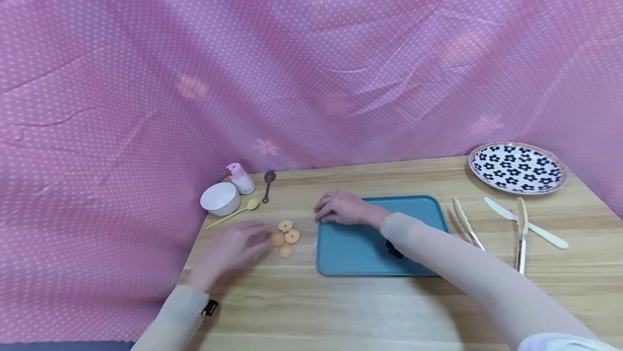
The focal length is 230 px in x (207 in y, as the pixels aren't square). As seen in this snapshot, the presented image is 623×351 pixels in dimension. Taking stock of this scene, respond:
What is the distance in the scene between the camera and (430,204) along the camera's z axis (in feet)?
1.932

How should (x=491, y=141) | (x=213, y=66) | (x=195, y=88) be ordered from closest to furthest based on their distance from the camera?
(x=213, y=66), (x=195, y=88), (x=491, y=141)

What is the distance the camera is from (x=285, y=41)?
1.480 ft

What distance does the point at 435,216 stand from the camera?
566 millimetres

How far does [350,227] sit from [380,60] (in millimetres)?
424

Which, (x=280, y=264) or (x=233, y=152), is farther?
(x=233, y=152)

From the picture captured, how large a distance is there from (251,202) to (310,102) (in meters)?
0.373

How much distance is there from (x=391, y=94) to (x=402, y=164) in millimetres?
278

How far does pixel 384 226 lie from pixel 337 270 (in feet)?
0.548

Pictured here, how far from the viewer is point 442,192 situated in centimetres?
62.0

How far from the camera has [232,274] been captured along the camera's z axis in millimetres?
576

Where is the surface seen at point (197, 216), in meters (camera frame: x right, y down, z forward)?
(-0.351, 0.133, 0.697)

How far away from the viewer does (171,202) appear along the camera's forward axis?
0.596m

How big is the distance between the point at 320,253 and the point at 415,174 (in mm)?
374

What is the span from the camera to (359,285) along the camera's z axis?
0.502 metres

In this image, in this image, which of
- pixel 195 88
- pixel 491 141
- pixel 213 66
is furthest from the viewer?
pixel 491 141

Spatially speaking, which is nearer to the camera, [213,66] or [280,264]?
[213,66]

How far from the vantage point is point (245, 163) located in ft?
2.548

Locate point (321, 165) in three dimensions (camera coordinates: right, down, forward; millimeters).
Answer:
(20, -40, 779)

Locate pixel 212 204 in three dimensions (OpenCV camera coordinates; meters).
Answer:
(-0.306, 0.094, 0.691)

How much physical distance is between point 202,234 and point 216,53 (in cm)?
52.5

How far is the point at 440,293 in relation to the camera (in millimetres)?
470
